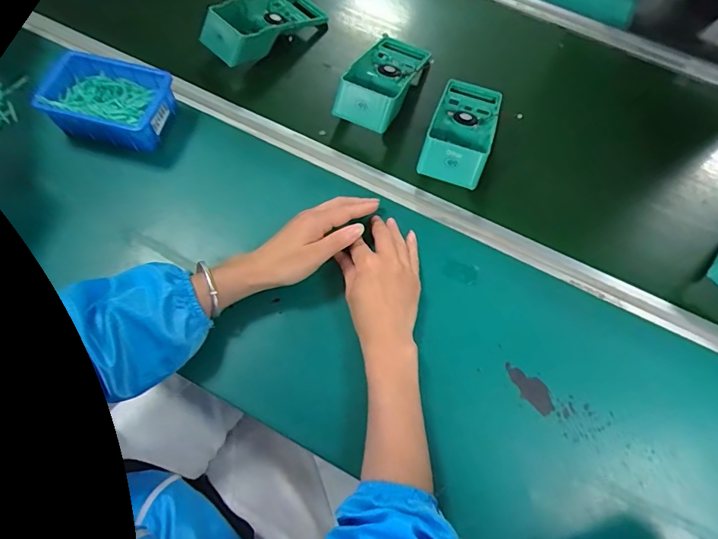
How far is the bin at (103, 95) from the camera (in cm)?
58.0
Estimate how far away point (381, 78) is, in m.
0.61
